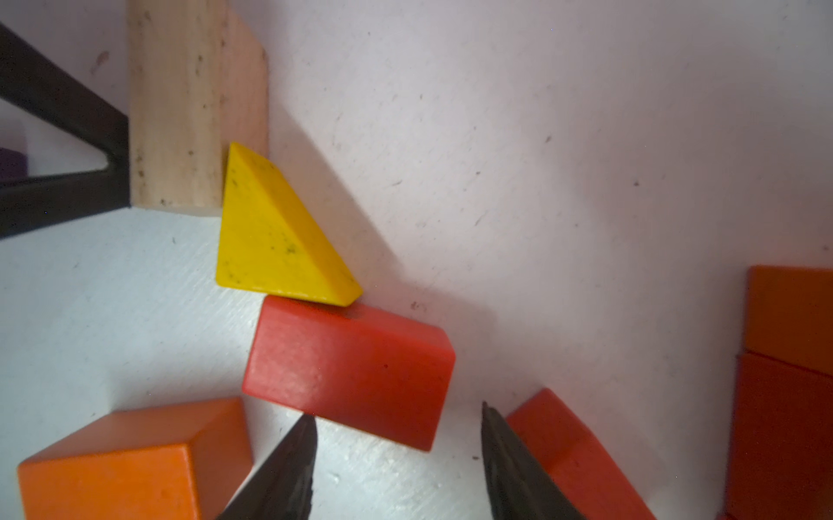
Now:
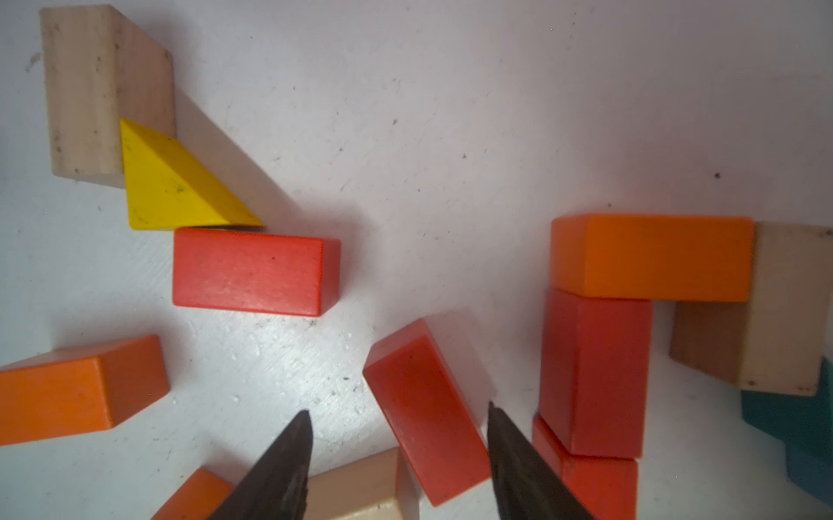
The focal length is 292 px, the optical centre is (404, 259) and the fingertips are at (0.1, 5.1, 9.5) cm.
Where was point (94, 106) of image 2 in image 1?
[191, 119]
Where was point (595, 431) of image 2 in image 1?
out of view
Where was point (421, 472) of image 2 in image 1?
out of view
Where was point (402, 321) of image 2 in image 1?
[551, 389]
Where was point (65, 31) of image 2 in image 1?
[158, 20]
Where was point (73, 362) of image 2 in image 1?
[154, 449]
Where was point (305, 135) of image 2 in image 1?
[433, 154]
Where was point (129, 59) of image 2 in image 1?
[233, 59]
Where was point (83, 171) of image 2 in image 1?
[170, 202]
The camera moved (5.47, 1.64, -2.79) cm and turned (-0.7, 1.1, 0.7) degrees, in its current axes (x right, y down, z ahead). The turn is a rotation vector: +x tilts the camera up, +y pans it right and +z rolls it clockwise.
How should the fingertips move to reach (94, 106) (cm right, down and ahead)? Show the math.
Match in image 1: (191, 119)
Lens distortion: small
Corrected for the turn = (191, 119) rotated by (0.7, -1.1, -0.7) degrees = (179, 115)
Shift in x = 179 - 94 = 85 px
Pixels from centre = 179 - 404 = -225 px
Depth = (focal length * move right - pixels from centre * move ahead) / shift = (292 * 5.47 - (-225) * (-2.79)) / 85 = (1597.24 - 627.75) / 85 = 969.49 / 85 = 11.4 cm
Right of the camera: about -12.1 cm
Down from the camera: about -5.6 cm
Offset = (right, down, depth) - fingertips = (-12.1, -5.6, 11.4) - (0.1, 5.1, 9.5) = (-12.2, -10.7, 1.9) cm
If I closed now, would that point be between the fingertips? no
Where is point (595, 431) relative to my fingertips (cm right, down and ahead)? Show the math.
Match in image 1: out of view, so can't triangulate
Depth by eye: about 11.2 cm
Right of the camera: about 7.3 cm
Down from the camera: about 6.2 cm
Offset = (right, down, depth) - fingertips = (7.3, 6.2, 11.2) - (0.1, 5.1, 9.5) = (7.2, 1.1, 1.7) cm
If I closed now, would that point be between the fingertips? no
